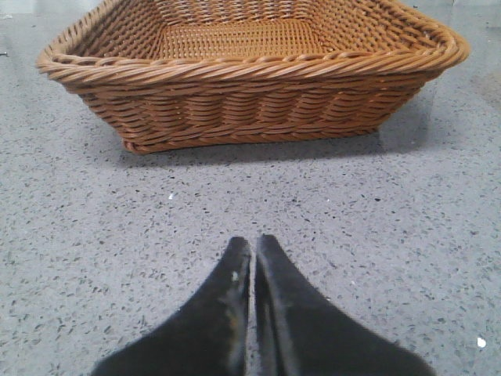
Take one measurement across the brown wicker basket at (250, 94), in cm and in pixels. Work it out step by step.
Real size ≈ 20.4 cm
Edge pixels: (48, 76), (437, 76)
Size in pixels = 437 - 48 = 389 px
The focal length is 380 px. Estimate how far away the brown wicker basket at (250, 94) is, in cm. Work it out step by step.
Distance = focal length · real size / size in pixels = 380 · 20.4 / 389 = 19.9 cm
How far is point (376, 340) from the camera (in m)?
0.060
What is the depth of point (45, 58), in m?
0.205
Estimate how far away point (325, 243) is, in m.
0.185
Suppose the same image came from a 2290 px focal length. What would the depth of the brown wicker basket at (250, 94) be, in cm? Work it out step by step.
Distance = focal length · real size / size in pixels = 2290 · 20.4 / 389 = 120.1 cm
